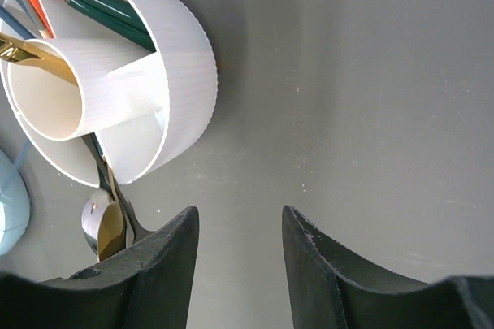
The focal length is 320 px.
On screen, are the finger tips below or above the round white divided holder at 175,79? Below
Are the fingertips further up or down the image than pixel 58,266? Up
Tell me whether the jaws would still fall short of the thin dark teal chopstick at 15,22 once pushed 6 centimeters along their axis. Yes
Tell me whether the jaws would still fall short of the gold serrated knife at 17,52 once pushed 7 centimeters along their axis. Yes
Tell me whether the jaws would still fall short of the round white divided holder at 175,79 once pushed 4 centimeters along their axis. Yes
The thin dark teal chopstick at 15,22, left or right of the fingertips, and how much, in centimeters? 15.5 centimeters to the left
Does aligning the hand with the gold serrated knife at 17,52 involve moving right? No
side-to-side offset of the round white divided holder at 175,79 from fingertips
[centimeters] 4.1 centimeters to the left
